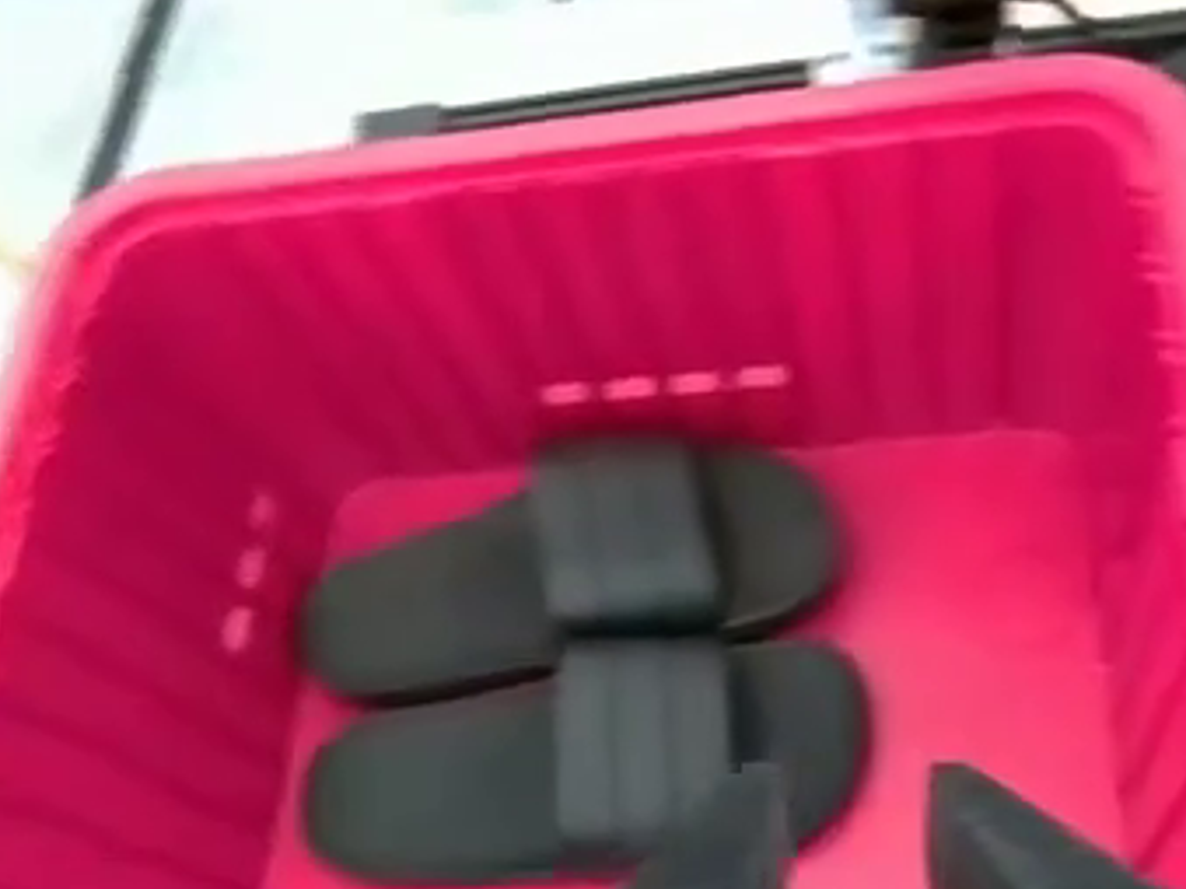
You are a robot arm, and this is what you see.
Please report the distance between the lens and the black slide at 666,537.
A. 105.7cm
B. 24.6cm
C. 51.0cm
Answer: C
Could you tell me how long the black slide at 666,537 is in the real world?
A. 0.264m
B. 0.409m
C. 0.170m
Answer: A
